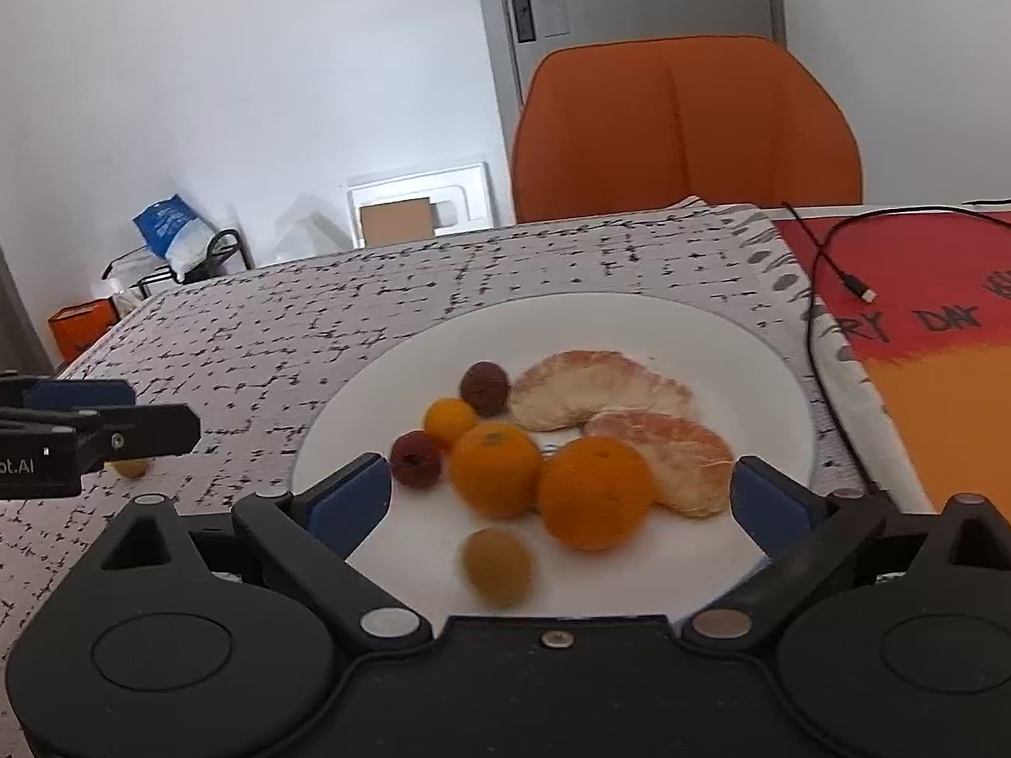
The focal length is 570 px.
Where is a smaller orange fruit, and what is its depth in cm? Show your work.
Pixel: (447, 418)
Endpoints: (431, 437), (466, 402)
Span in pixels = √((466 − 431)² + (437 − 402)²) = 49 px
True span ≈ 2.1 cm
Depth = focal length × true span / span in pixels = 570 × 2.1 / 49 = 24.4 cm
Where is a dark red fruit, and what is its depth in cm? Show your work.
Pixel: (417, 459)
Endpoints: (416, 431), (416, 488)
Span in pixels = 488 − 431 = 57 px
True span ≈ 2.4 cm
Depth = focal length × true span / span in pixels = 570 × 2.4 / 57 = 24.0 cm
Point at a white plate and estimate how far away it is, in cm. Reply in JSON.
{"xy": [678, 565], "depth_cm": 17.6}
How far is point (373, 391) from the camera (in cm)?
25.4
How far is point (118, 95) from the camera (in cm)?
148.9
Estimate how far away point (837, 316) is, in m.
0.319
